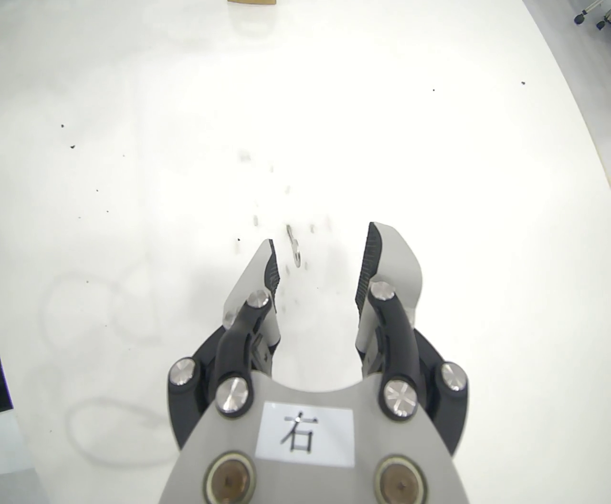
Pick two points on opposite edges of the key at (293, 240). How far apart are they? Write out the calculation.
Physical size ≈ 3.3 cm
Edges: (289, 224), (300, 267)
Size in pixels = √((300 − 289)² + (267 − 224)²) = 44 px
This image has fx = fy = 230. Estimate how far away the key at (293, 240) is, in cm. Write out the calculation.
Distance from the camera = focal length × physical size ÷ size in pixels = 230 × 3.3 ÷ 44 = 17.2 cm
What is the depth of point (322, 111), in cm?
18.9
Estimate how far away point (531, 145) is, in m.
0.21
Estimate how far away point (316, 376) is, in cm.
15.9
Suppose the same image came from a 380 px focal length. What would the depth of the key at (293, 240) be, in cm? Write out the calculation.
Distance from the camera = focal length × physical size ÷ size in pixels = 380 × 3.3 ÷ 44 = 28.5 cm
